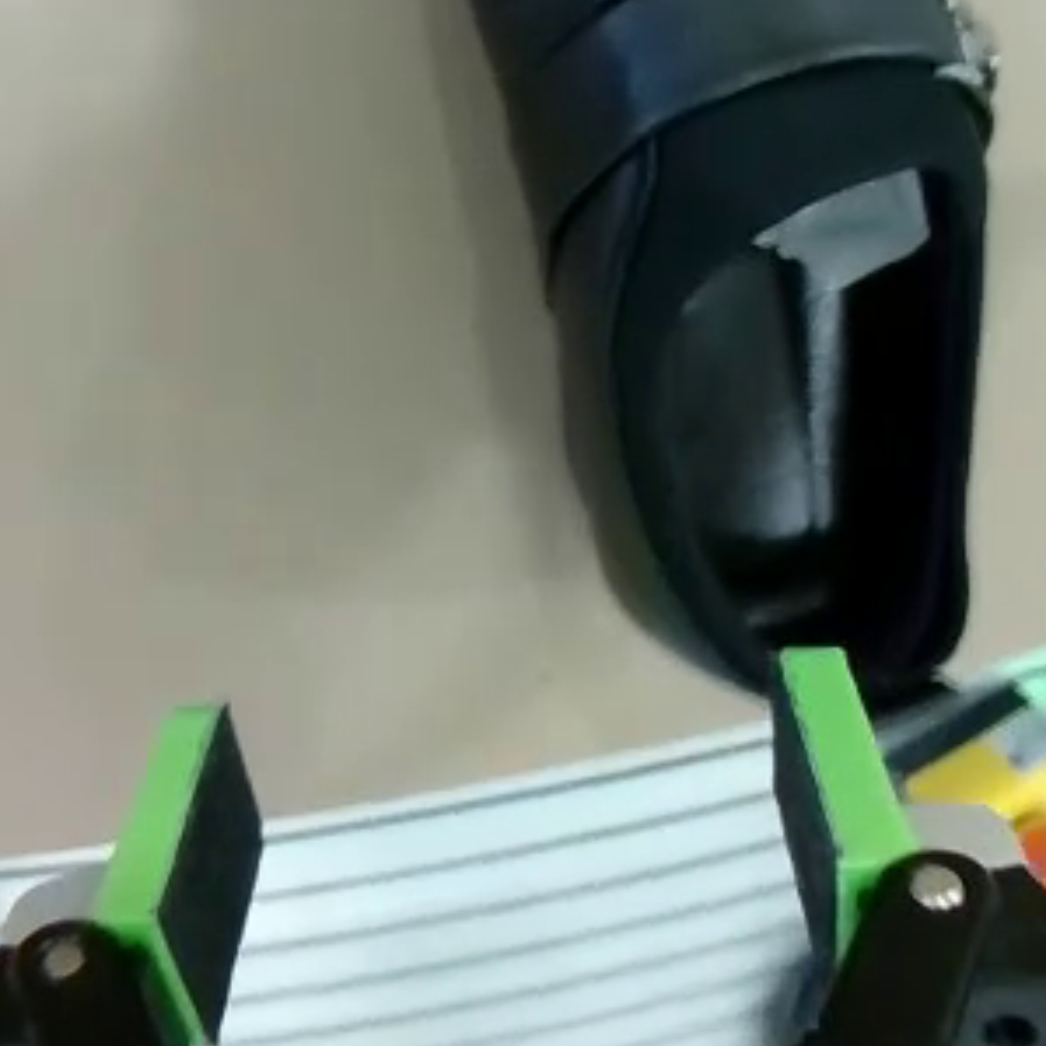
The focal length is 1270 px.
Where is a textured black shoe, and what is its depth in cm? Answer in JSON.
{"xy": [743, 75], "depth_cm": 17.4}
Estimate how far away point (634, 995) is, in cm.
55.6
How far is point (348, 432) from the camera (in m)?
0.27
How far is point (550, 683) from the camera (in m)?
0.31
